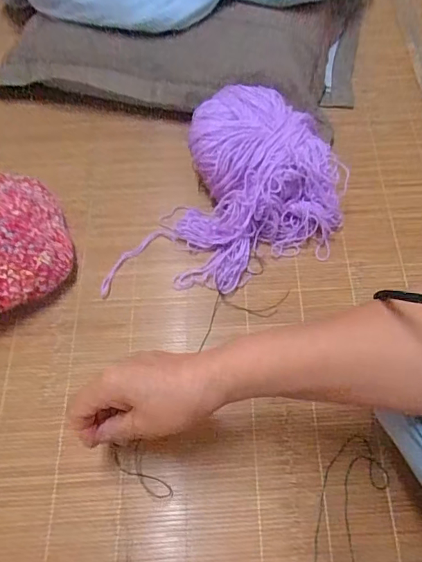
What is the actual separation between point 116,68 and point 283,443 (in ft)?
1.674

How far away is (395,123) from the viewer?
648 mm

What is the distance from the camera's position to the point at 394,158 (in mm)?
617

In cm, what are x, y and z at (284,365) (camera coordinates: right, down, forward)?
(5.0, 5.8, 31.2)

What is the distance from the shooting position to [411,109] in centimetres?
65.7

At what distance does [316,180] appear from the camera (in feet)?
1.727

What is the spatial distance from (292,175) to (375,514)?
1.146 feet

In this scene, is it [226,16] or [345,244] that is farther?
[226,16]

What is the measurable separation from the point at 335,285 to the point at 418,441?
229 mm

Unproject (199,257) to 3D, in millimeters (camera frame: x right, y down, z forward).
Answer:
(-11, -25, 544)

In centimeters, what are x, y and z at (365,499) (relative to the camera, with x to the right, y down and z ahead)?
(14.0, 19.8, 40.1)

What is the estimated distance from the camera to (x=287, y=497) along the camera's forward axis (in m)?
0.407

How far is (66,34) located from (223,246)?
1.161 feet

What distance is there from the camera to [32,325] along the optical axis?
51.2cm

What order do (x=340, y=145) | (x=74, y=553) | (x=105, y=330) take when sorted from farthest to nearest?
(x=340, y=145), (x=105, y=330), (x=74, y=553)

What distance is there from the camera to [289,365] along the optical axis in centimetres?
31.1

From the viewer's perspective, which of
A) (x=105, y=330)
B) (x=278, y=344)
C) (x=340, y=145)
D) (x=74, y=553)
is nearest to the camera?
(x=278, y=344)

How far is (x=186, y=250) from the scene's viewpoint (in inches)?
21.67

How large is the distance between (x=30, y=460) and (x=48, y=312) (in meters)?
0.157

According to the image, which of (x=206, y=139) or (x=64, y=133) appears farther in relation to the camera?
(x=64, y=133)

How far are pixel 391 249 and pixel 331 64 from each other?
338 mm

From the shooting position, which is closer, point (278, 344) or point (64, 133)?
point (278, 344)

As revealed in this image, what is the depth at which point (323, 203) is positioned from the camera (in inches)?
21.17
